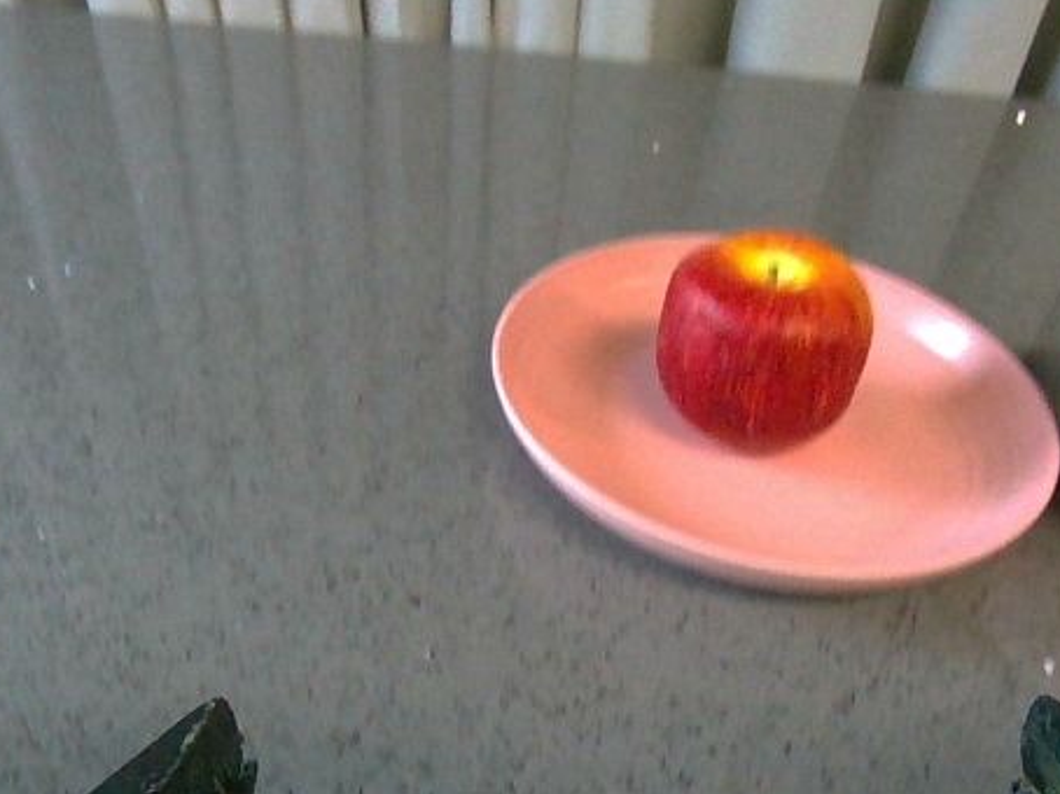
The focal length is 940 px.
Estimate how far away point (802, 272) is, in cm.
29.4
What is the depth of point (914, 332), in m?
0.37
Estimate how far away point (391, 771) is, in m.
0.23
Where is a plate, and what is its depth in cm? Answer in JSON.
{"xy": [935, 472], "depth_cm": 32.0}
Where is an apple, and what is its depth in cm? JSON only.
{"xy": [769, 316], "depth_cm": 27.8}
